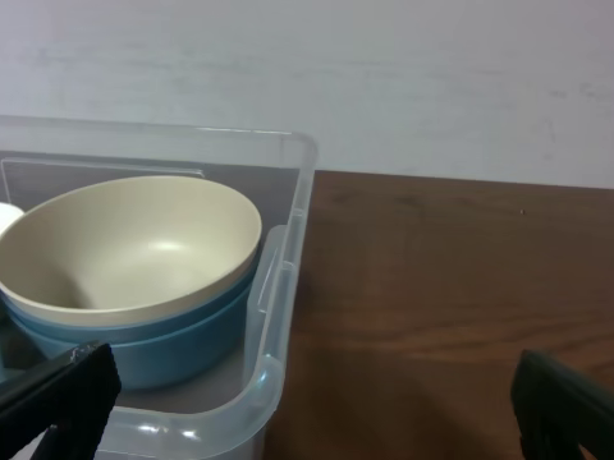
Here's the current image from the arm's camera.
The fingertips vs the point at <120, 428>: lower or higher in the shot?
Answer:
higher
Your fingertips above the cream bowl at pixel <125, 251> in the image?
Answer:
no
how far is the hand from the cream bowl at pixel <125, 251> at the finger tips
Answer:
279 mm
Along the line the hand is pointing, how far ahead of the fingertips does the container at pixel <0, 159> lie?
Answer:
296 mm
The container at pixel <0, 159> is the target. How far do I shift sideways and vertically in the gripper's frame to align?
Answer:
285 mm to the left, 28 mm down
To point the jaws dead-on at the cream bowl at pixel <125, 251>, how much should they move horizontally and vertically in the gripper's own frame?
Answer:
148 mm to the left, 83 mm down
